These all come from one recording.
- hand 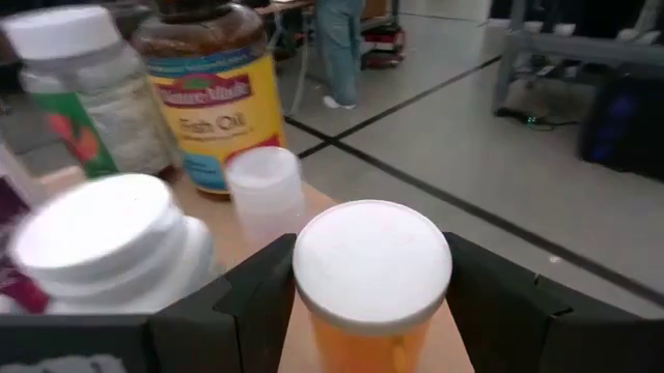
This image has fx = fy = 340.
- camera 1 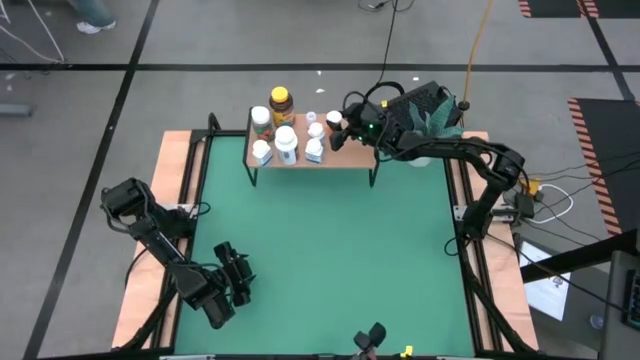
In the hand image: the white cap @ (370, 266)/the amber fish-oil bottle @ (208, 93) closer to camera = white cap
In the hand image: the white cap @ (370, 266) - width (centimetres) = 4.1
